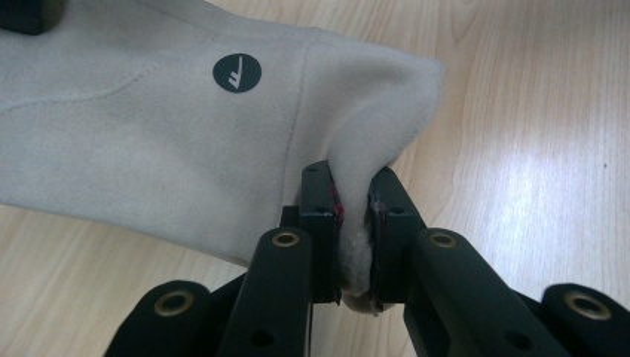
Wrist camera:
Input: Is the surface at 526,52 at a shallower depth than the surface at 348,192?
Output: Nope
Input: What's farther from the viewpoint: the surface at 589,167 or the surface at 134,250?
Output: the surface at 134,250
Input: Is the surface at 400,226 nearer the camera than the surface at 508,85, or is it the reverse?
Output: The nearer one is the surface at 400,226.
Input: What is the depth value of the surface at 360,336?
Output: I'd say 15.6 cm.
